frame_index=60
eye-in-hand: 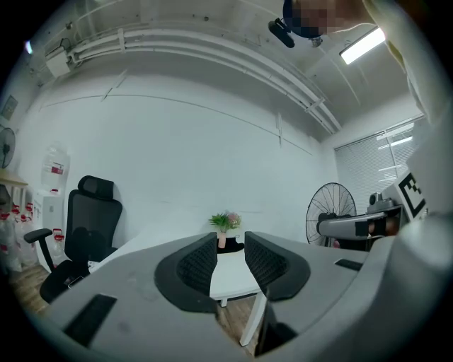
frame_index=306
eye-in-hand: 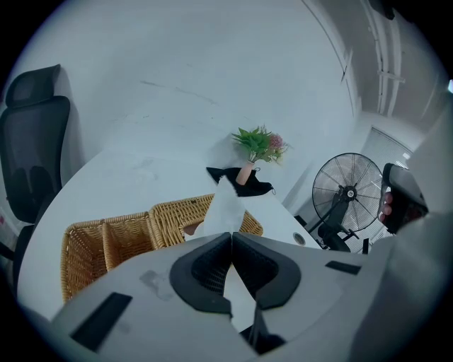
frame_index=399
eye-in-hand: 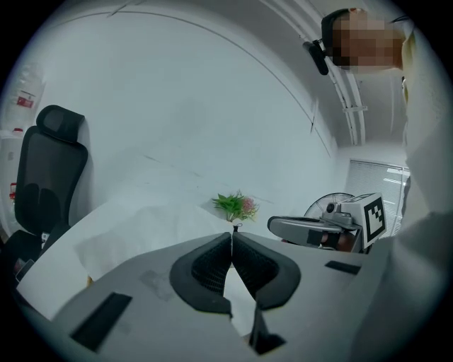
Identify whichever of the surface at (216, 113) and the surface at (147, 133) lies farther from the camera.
surface at (216, 113)
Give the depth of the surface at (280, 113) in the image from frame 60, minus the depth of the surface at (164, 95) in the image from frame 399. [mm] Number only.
1158
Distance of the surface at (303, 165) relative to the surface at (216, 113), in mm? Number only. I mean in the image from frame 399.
1069
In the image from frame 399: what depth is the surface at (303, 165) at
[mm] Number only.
1058
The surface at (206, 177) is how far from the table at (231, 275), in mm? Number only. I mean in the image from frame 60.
851
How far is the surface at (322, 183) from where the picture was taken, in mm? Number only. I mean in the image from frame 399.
1450
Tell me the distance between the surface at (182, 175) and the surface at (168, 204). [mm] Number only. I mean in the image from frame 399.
184
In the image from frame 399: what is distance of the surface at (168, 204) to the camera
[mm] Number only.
546
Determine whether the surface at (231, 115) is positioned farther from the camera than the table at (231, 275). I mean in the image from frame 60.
Yes.
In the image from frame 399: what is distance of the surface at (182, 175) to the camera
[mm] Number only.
557
